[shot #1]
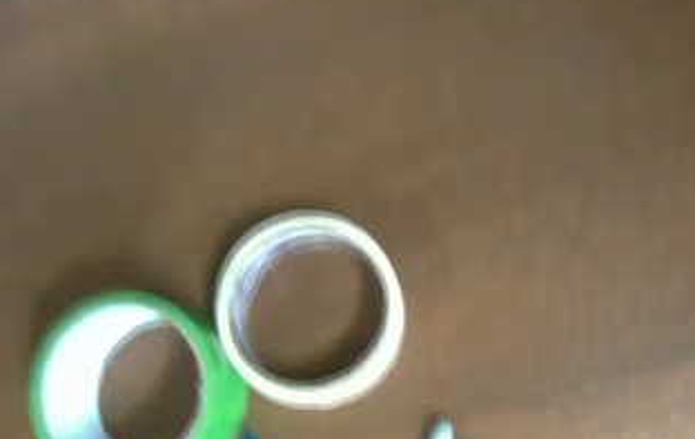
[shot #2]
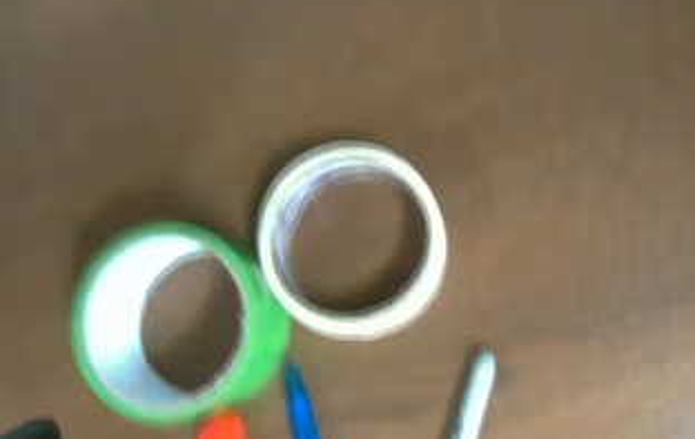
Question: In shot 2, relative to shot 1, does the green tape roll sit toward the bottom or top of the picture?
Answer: top

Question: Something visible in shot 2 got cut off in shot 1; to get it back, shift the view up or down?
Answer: down

